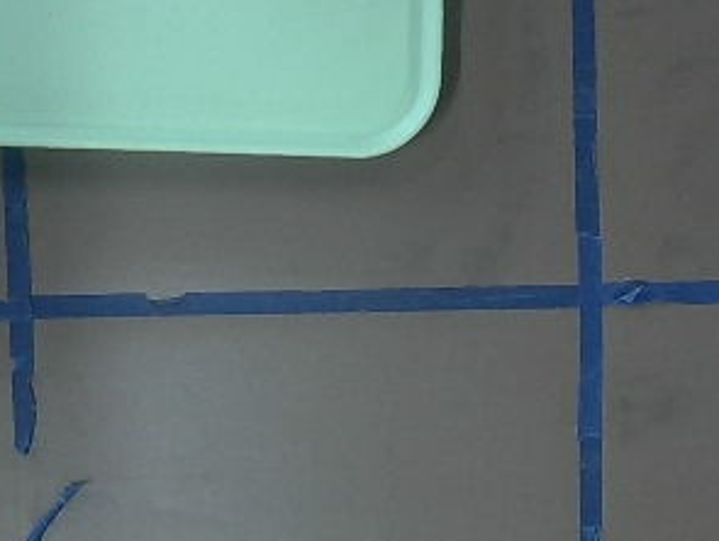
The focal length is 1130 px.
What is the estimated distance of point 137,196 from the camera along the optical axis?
1.644 feet

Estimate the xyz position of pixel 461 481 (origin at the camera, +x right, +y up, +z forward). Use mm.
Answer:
(45, -92, 492)

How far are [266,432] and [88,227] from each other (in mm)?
116

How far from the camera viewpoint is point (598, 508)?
486 mm

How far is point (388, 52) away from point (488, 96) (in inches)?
1.80

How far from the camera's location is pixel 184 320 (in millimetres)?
502

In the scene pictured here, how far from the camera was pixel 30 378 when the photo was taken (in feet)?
1.68

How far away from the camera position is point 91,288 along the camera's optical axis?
0.51 m

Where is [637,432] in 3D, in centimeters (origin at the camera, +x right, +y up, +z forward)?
(12.1, -7.1, 48.2)

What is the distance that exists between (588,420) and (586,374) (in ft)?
0.07

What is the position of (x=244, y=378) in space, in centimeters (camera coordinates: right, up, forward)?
(-4.9, -4.7, 50.1)

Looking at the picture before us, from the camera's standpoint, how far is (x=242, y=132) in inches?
19.40

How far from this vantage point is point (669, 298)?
477mm

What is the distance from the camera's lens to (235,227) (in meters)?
0.50

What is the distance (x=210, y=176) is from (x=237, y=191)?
0.01 meters

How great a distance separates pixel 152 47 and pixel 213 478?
0.19 m

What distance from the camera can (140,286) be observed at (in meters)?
0.50

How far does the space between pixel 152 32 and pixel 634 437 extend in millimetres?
268
